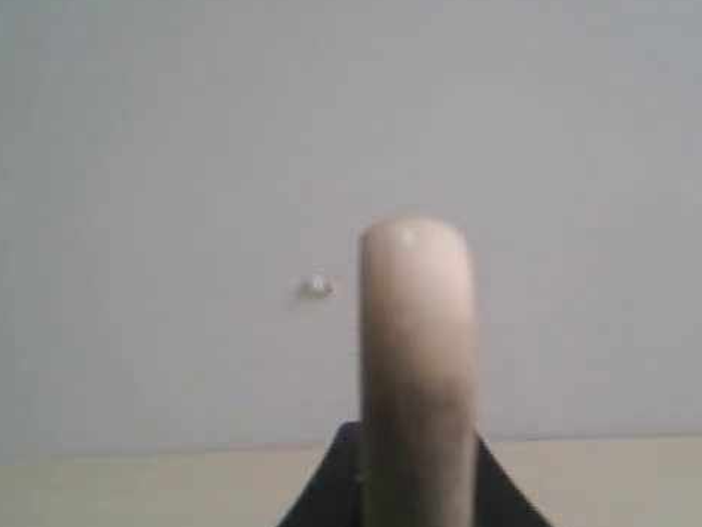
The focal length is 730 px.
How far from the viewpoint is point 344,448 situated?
0.106 m

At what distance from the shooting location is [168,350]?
56.1cm

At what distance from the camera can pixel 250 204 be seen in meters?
0.511

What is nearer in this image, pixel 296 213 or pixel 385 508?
pixel 385 508

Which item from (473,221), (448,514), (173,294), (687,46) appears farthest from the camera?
(173,294)

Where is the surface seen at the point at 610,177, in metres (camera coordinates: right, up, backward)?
(0.166, 0.055, -0.461)

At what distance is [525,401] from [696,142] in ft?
0.689

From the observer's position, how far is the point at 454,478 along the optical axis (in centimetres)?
7.3

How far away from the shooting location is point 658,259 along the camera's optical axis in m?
0.473

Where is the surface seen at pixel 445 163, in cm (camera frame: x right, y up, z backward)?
(6.2, 6.6, -47.8)

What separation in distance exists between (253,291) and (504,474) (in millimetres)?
445

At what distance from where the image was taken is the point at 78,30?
0.490 meters

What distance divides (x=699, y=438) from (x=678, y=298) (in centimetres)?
10.6

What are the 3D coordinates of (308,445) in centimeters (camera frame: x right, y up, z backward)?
(-3.2, -14.1, -56.8)

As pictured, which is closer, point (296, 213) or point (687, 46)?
point (687, 46)

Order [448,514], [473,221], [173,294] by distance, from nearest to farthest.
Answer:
[448,514]
[473,221]
[173,294]

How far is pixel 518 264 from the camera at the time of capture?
0.491 meters

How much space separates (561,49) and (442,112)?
0.265 feet

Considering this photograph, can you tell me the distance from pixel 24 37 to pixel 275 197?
0.626 feet

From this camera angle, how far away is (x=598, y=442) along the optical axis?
517 millimetres

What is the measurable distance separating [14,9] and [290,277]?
247mm

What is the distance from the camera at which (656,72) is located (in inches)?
17.14
